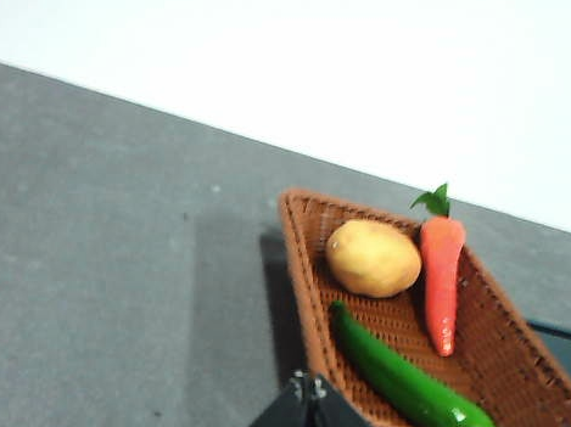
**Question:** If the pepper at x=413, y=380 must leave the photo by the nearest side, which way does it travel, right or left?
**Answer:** right

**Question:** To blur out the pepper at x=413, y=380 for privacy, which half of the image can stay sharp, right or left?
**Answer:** left

